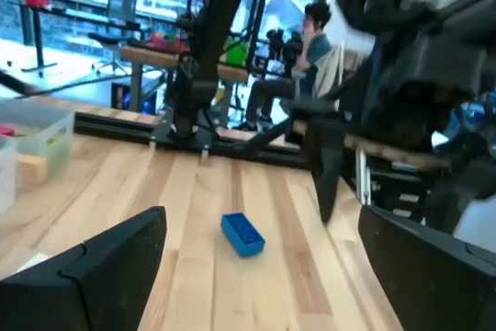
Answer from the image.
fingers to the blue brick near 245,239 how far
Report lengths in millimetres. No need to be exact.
274 mm
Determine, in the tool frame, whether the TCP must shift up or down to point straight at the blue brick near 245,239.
down
